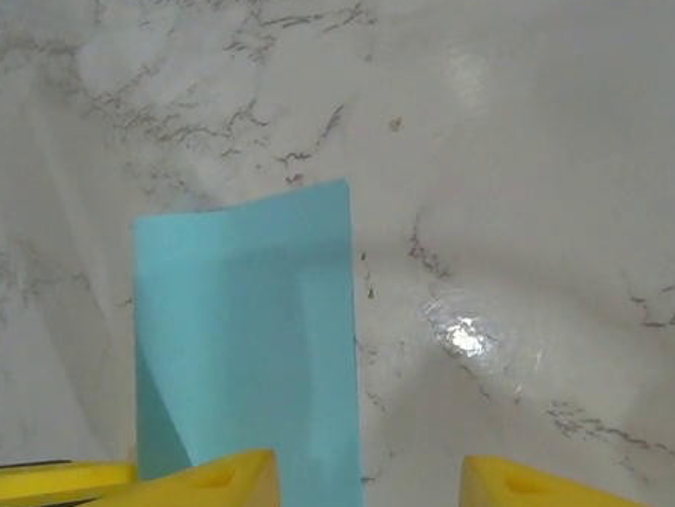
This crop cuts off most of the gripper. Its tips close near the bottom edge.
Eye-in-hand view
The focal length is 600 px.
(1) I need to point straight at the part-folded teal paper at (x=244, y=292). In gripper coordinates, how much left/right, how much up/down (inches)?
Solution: 1.6 to the left; 0.8 down
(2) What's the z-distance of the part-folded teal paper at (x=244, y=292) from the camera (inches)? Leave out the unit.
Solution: 7.6
